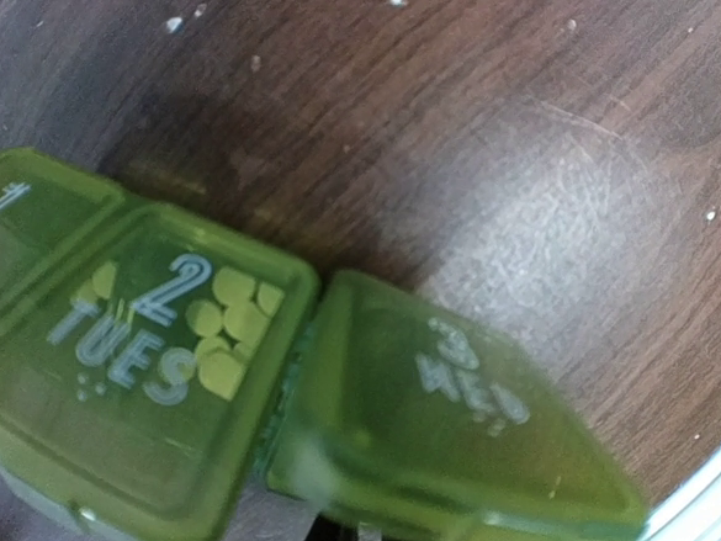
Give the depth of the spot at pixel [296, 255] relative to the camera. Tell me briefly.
Close to 3.1 in.
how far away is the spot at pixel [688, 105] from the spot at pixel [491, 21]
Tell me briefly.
It comes to 2.0 in.
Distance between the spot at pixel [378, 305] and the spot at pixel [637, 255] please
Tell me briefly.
Looks like 2.3 in.
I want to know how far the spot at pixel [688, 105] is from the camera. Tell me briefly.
The spot at pixel [688, 105] sits about 2.7 in away.
